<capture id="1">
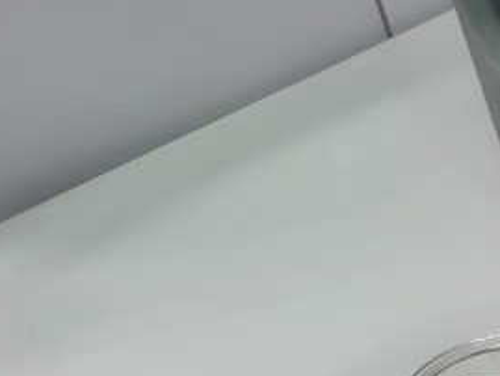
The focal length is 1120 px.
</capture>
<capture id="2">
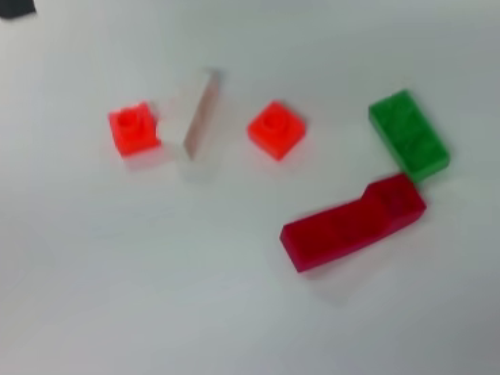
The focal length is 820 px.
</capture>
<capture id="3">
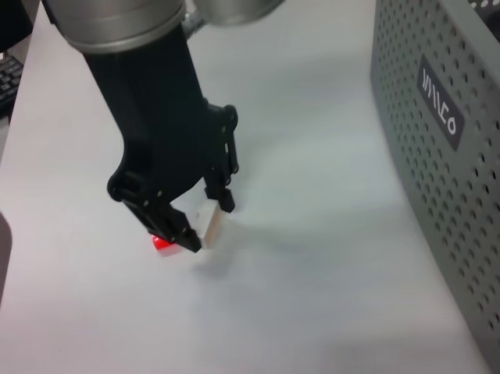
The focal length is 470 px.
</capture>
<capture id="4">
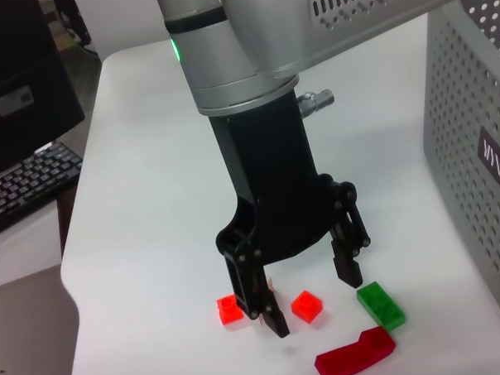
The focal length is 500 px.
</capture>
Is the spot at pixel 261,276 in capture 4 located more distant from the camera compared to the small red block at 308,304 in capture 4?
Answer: No
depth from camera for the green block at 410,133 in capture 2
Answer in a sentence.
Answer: Its depth is about 11.3 in.
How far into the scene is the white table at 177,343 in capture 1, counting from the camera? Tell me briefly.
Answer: 23.1 in or so.
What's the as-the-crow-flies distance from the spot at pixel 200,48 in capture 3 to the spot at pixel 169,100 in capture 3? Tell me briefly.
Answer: Around 11.0 in, point to point.
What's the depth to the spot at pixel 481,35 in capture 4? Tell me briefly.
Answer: Looks like 10.7 in.
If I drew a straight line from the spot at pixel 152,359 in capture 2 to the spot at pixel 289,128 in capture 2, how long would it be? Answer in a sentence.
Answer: That's roughly 3.7 in.
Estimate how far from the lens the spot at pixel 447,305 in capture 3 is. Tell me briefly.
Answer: Maybe 11.1 in.
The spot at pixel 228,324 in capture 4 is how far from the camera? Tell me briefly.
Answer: Roughly 13.7 in from the viewpoint.
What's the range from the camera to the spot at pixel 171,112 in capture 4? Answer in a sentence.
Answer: It's 22.1 in away.
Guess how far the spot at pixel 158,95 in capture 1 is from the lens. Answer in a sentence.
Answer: It's 31.4 in away.
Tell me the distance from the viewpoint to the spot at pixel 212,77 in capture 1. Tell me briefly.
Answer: Close to 31.6 in.
